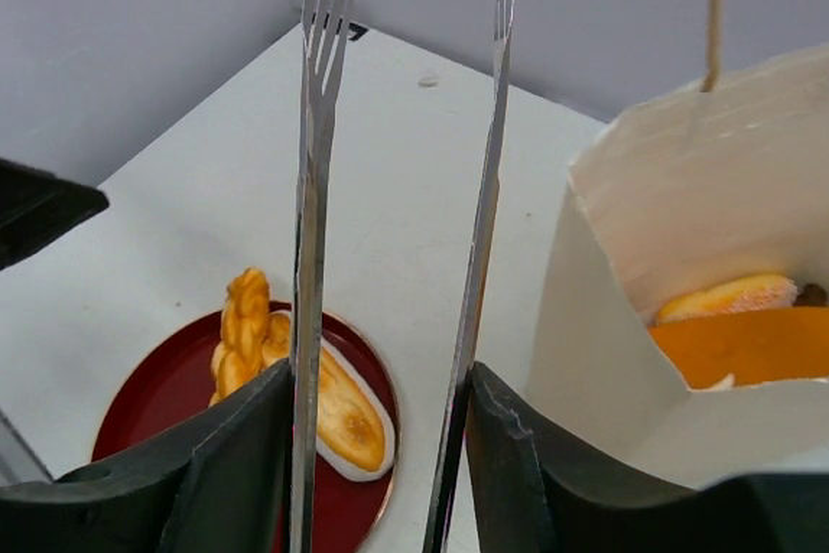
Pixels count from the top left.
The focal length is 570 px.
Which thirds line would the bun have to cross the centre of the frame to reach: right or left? Left
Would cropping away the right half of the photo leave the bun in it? No
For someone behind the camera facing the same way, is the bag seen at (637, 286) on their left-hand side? No
